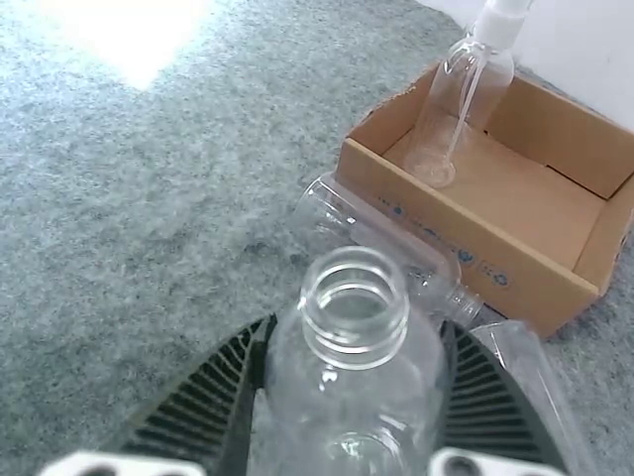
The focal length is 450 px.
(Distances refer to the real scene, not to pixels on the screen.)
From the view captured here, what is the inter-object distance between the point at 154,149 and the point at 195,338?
0.14 meters

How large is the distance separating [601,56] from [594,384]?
312mm

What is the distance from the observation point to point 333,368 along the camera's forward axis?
10.8 cm

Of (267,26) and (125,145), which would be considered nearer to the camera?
(125,145)

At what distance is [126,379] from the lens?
216 millimetres

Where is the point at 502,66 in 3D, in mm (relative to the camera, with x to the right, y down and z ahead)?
(100, -98, 255)

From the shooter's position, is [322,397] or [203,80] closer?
[322,397]

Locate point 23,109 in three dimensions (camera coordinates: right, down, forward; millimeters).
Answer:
(-212, -90, 312)

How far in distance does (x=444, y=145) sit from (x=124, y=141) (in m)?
0.22

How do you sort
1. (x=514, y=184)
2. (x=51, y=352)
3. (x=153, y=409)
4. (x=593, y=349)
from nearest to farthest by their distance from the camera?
(x=153, y=409) < (x=51, y=352) < (x=593, y=349) < (x=514, y=184)

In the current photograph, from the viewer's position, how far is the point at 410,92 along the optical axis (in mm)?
314

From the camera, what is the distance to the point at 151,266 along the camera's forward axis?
0.834 ft

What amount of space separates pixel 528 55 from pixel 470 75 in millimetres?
249

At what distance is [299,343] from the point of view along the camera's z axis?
4.42 inches

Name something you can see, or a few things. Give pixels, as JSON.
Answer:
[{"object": "upright clear bottle", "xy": [355, 308]}]

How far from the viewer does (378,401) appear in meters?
0.11

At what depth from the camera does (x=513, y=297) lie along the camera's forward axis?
0.826ft

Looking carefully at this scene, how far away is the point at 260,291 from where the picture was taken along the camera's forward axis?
10.05 inches
